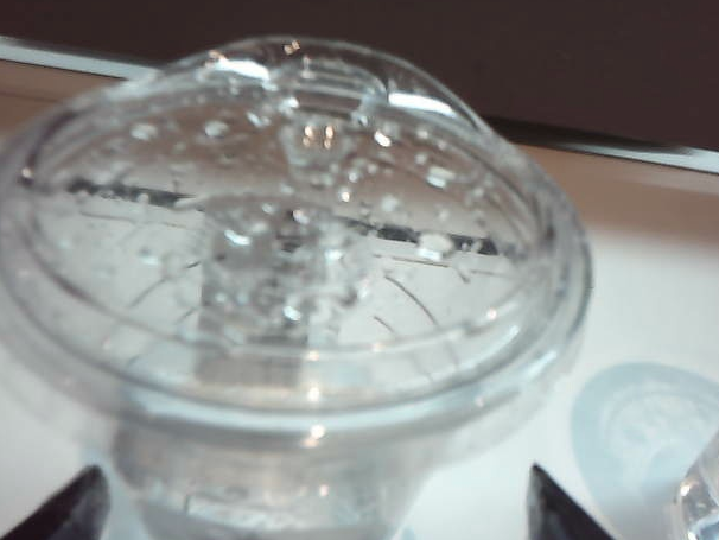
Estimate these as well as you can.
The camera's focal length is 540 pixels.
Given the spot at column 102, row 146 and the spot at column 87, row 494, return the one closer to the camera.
spot at column 87, row 494
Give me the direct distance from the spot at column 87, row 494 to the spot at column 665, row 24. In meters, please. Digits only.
0.390
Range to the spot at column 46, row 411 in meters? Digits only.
0.187
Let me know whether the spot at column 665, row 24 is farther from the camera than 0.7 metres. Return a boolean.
False
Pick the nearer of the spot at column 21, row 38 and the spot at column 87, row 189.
spot at column 87, row 189
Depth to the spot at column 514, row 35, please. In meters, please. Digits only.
0.346
